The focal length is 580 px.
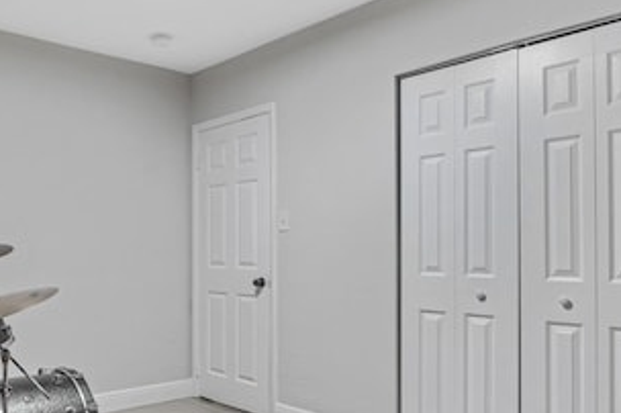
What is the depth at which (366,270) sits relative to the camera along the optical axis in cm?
337

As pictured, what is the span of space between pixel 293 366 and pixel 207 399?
3.28 feet

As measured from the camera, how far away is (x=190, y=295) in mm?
4441

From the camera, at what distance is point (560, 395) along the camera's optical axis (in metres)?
2.66

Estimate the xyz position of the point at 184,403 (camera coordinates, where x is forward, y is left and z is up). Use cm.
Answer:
(414, 95, -149)

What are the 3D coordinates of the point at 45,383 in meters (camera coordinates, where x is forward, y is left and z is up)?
(2.27, 1.13, -0.75)

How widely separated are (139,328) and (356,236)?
5.88 ft

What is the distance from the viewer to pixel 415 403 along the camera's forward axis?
3.11 meters

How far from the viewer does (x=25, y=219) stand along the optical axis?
3518 millimetres

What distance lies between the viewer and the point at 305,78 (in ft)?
12.4

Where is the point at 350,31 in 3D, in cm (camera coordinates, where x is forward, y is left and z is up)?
(354, -20, 100)

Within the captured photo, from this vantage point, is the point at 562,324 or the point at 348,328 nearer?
the point at 562,324

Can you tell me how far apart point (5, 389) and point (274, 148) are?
2392 millimetres

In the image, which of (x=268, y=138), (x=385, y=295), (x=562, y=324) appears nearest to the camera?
(x=562, y=324)

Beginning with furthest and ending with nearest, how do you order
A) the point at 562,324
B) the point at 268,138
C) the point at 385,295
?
the point at 268,138 > the point at 385,295 > the point at 562,324

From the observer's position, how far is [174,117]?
447cm

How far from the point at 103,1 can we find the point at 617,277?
112 inches

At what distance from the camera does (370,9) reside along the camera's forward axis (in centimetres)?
344

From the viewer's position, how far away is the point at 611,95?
2630mm

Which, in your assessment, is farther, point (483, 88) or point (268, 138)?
point (268, 138)

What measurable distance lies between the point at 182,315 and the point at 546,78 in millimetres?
2913

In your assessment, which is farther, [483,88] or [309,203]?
[309,203]

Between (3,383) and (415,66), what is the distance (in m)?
2.52
